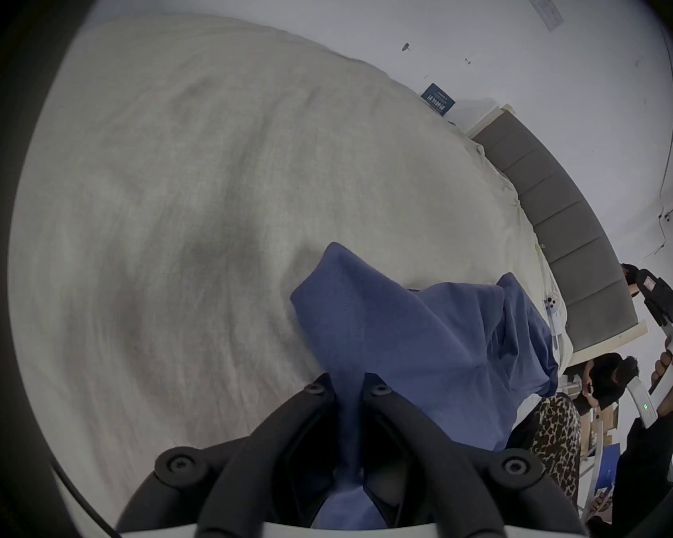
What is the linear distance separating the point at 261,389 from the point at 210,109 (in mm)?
222

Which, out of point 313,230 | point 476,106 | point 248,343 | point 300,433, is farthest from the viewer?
point 476,106

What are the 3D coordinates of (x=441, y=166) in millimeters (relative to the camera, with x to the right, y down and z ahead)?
(199, -199, 373)

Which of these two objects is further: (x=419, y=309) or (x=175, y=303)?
(x=419, y=309)

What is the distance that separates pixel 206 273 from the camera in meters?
0.106

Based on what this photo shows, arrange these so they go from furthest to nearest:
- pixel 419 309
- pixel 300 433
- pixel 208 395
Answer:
pixel 419 309, pixel 208 395, pixel 300 433

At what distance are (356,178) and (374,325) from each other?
0.486 feet

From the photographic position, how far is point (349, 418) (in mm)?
84

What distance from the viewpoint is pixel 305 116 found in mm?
212

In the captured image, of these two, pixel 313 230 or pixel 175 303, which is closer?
pixel 175 303

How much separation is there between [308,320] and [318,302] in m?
0.011

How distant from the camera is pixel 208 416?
78 millimetres

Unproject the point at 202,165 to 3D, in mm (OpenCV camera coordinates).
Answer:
(-93, -71, 128)

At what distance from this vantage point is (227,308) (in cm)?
10.5

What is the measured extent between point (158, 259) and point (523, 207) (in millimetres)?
1045

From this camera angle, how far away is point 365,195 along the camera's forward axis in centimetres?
20.5

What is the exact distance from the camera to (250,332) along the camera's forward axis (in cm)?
10.7

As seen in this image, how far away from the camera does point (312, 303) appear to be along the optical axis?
123 mm

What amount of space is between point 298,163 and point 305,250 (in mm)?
84

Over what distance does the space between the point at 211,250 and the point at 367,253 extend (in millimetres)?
112

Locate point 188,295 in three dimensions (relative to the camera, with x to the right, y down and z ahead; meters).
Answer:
(-0.074, 0.012, 0.097)

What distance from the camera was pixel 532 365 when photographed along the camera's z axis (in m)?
0.176

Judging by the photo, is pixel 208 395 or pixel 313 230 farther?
pixel 313 230
